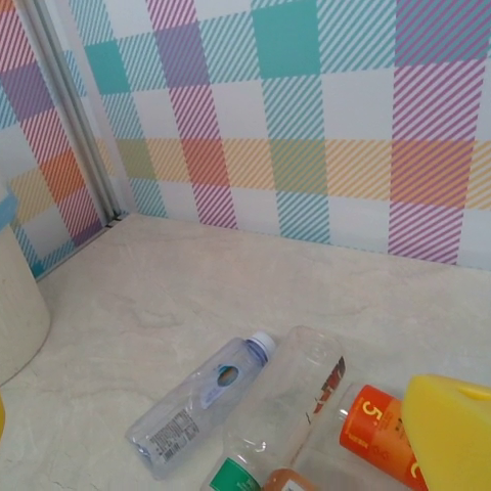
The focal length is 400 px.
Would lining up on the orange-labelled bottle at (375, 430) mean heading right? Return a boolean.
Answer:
true
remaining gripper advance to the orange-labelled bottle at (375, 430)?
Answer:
approximately 6.0 in
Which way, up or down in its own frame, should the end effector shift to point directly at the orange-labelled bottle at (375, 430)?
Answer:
down
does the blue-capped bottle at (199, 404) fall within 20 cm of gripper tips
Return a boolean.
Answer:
false
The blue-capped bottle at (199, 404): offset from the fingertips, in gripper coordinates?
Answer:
right by 0.1 in, down by 9.2 in, forward by 8.3 in
